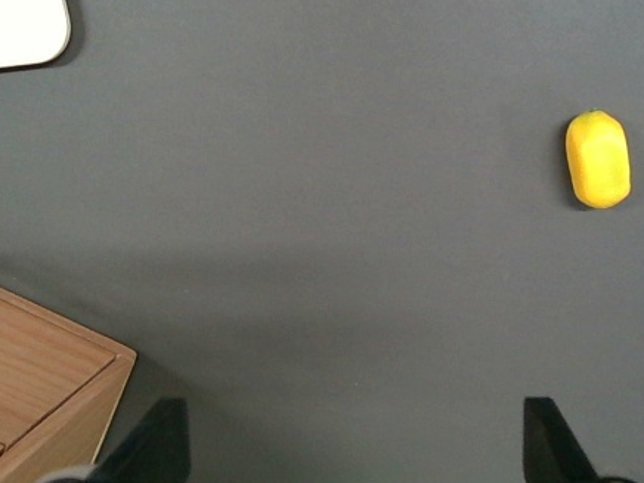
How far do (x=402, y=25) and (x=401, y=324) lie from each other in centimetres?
27.2

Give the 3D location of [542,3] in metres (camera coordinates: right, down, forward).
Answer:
(0.183, -0.198, 0.446)

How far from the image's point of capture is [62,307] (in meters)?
0.60

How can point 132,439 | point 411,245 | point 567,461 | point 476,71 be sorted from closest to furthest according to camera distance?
point 567,461
point 132,439
point 476,71
point 411,245

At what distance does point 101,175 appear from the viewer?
1.812 ft

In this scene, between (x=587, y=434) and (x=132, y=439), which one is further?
(x=587, y=434)

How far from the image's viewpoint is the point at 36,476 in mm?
473

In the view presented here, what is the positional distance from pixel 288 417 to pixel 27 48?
423mm

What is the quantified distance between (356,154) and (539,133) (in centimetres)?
16.2

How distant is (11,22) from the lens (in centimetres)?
52.4

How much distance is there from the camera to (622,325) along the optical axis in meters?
0.51

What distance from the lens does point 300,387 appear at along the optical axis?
57.9 cm

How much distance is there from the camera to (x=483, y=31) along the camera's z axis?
18.11 inches

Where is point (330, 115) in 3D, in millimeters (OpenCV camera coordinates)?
(8, -111, 501)

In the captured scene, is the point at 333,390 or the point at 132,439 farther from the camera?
the point at 333,390

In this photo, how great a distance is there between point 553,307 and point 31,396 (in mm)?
450

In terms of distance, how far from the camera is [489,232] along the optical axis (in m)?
0.51

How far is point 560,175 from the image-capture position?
0.48 m

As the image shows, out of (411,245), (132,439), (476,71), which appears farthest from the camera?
(411,245)

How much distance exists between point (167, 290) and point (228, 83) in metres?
0.21

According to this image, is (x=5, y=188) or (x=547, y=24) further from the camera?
(x=5, y=188)

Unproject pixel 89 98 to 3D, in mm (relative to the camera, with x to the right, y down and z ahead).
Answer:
(-210, -131, 534)

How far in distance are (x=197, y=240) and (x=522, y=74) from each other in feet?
1.09
